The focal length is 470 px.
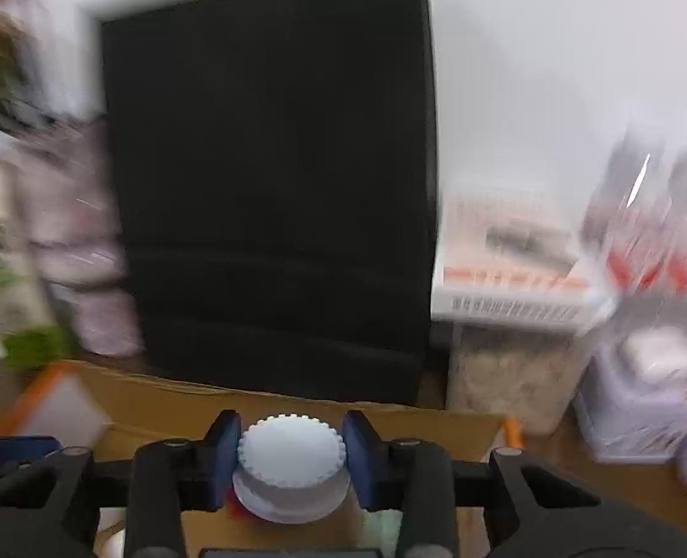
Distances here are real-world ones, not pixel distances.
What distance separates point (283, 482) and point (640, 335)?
31.0cm

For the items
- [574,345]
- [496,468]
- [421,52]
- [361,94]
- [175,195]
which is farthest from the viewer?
[175,195]

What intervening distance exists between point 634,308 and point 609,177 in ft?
0.351

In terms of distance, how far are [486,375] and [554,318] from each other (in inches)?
3.50

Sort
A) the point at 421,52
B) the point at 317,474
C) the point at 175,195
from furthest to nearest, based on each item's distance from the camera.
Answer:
1. the point at 175,195
2. the point at 421,52
3. the point at 317,474

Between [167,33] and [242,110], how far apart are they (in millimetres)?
79

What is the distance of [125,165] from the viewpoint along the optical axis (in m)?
0.325

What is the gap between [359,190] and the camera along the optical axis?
284 mm

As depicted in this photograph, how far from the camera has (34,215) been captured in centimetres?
34.9

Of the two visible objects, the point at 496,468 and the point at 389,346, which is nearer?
the point at 496,468

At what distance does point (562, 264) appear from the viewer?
27.1 cm

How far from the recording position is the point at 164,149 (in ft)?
1.018

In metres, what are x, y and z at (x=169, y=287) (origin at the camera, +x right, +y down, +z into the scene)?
(-0.145, 0.006, 0.370)

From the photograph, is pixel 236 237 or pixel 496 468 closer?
pixel 496 468

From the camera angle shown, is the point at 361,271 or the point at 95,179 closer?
the point at 361,271

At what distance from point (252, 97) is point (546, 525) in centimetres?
27.8

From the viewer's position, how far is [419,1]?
0.708ft

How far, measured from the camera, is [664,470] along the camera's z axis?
284 mm

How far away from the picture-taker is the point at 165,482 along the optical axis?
73 millimetres

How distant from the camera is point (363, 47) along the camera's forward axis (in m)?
0.240

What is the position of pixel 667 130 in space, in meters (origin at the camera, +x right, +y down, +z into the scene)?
(0.267, -0.125, 0.300)

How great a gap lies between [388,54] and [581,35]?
0.179m

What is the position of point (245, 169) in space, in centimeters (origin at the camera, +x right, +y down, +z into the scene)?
(-6.4, -7.4, 30.1)
